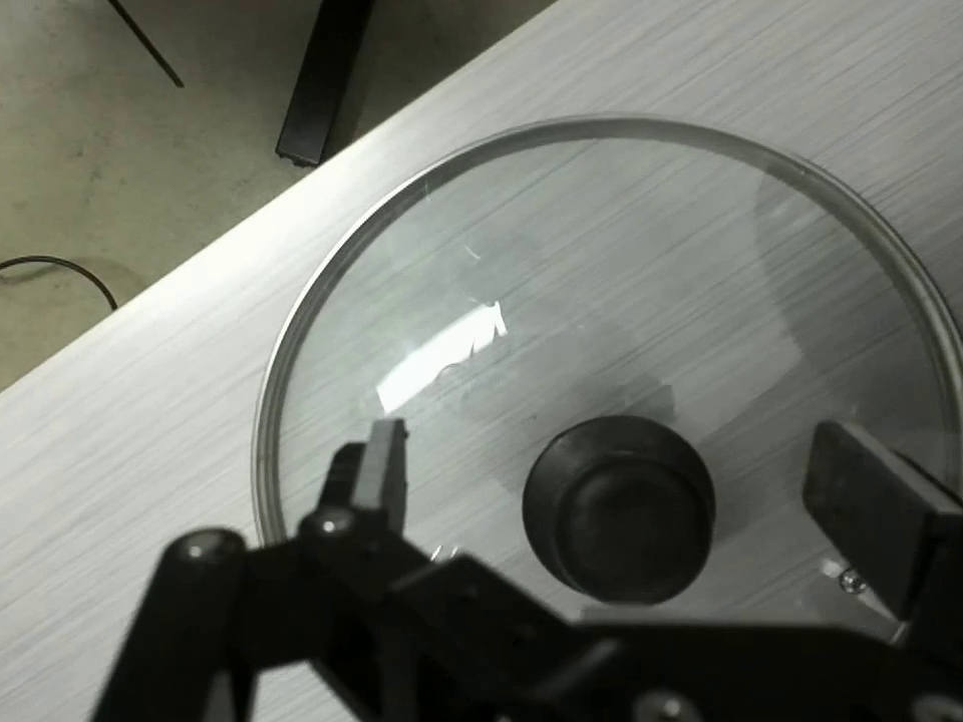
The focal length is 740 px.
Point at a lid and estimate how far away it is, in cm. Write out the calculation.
Location: (622, 297)
Edges: (611, 604), (634, 118)
Size in the image = sqrt((634 - 611)^2 + (604 - 118)^2) = 487 px
Physical size ≈ 15.6 cm
Depth = focal length * physical size / size in the image = 740 * 15.6 / 487 = 23.7 cm
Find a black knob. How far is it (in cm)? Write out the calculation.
Location: (618, 494)
Edges: (523, 509), (714, 509)
Size in the image = 714 - 523 = 191 px
Physical size ≈ 5.8 cm
Depth = focal length * physical size / size in the image = 740 * 5.8 / 191 = 22.5 cm
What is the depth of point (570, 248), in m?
0.253
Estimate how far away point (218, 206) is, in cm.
115.5
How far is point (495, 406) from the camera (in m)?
0.264
